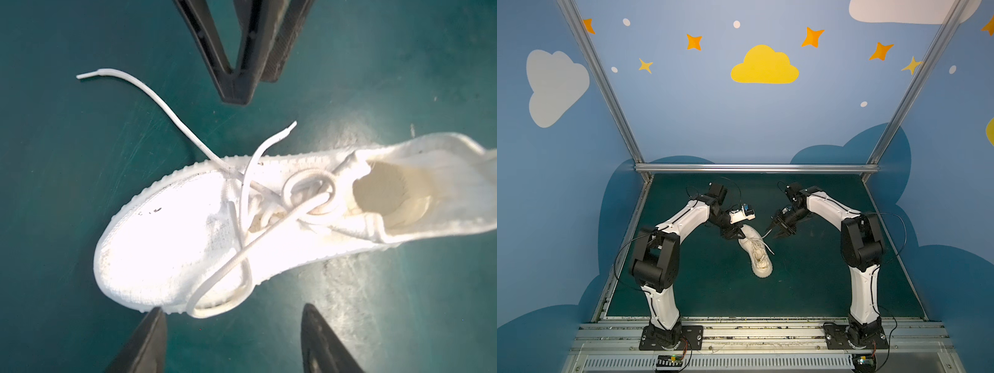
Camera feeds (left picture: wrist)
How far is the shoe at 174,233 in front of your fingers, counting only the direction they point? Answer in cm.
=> 6.9 centimetres in the pointing direction.
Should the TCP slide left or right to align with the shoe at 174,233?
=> Left, no doubt.
